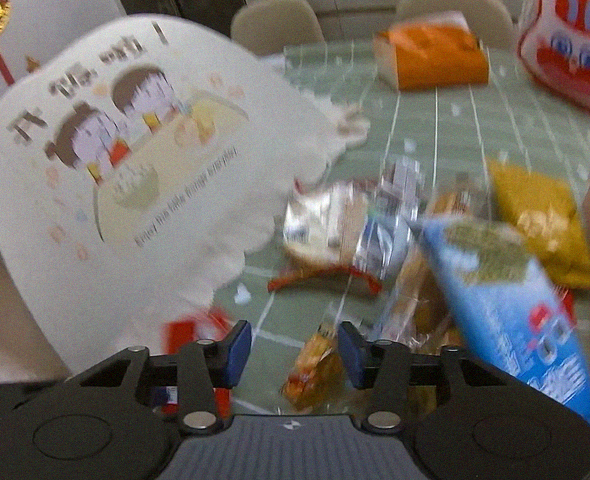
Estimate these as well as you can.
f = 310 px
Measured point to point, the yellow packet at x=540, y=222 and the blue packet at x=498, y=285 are 9.4 cm apart.
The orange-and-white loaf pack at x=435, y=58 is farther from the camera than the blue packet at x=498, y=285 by 20.9 cm.
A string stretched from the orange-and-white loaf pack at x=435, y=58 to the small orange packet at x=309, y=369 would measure 40.0 cm.
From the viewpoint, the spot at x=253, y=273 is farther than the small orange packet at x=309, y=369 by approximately 8.6 cm.
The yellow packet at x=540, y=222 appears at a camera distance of 16.9 cm.
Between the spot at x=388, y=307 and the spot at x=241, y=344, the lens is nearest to the spot at x=241, y=344.
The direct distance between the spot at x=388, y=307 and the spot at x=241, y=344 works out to 9.6 cm.
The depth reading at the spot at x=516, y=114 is 30.0 cm.
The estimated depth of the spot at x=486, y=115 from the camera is 30.8 cm.
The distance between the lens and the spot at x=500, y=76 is 37.0 cm.
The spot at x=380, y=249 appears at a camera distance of 20.6 cm.
